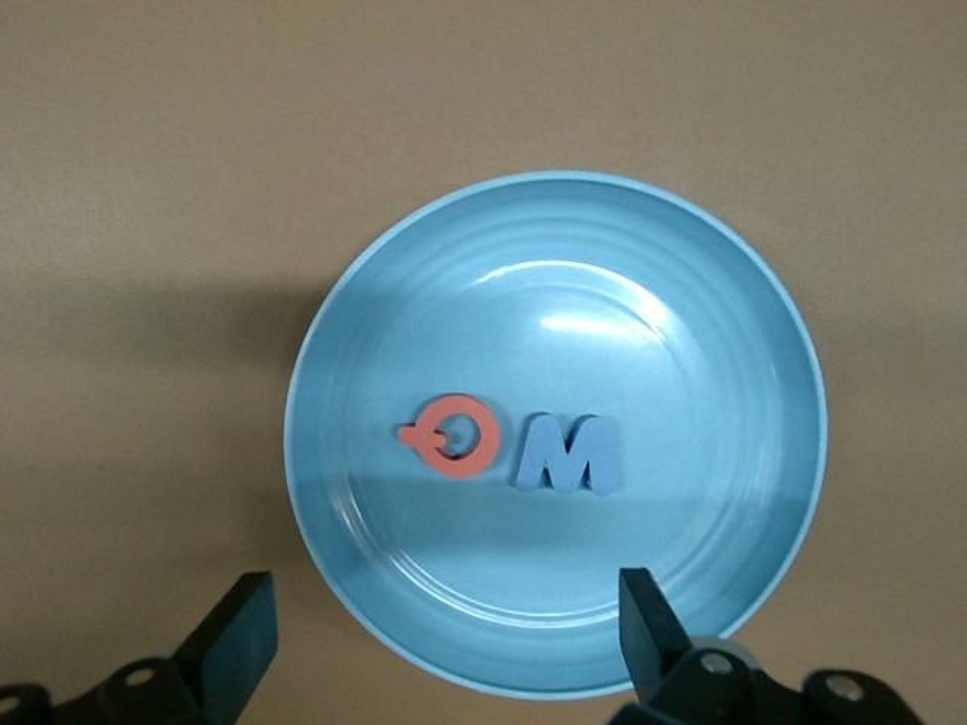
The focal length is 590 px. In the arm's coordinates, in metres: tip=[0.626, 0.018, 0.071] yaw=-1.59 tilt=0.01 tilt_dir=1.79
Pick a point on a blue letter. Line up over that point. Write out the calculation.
Blue letter: pixel (593, 452)
Spot straight below the gripper: (459, 491)
Offset right in the picture ≈ 0.052 m
Offset up in the picture ≈ 0.017 m
Picture right, in the arm's axes = (cos(yaw), sin(yaw)) = (cos(-1.59), sin(-1.59)) = (-0.019, -1.000)
Picture up, in the arm's axes = (-sin(yaw), cos(yaw)) = (1.000, -0.019)
Move = offset right × picture right + offset up × picture up = 0.052 × (-0.019, -1.000) + 0.017 × (1.000, -0.019) = (0.016, -0.052) m
Goal = tip + move = (0.626, 0.018) + (0.016, -0.052) = (0.642, -0.034) m
Distance to move = √(0.016² + (-0.052)²) = 0.054 m
Already lined up (within 0.02 m)? 0.054 ≥ 0.02, so no
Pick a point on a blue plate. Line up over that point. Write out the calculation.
Blue plate: pixel (579, 301)
Spot straight below the gripper: (459, 491)
Offset right in the picture ≈ 0.048 m
Offset up in the picture ≈ 0.076 m
Picture right, in the arm's axes = (cos(yaw), sin(yaw)) = (cos(-1.59), sin(-1.59)) = (-0.019, -1.000)
Picture up, in the arm's axes = (-sin(yaw), cos(yaw)) = (1.000, -0.019)
Move = offset right × picture right + offset up × picture up = 0.048 × (-0.019, -1.000) + 0.076 × (1.000, -0.019) = (0.075, -0.049) m
Goal = tip + move = (0.626, 0.018) + (0.075, -0.049) = (0.701, -0.031) m
Distance to move = √(0.075² + (-0.049)²) = 0.090 m
Already lined up (within 0.02 m)? 0.090 ≥ 0.02, so no
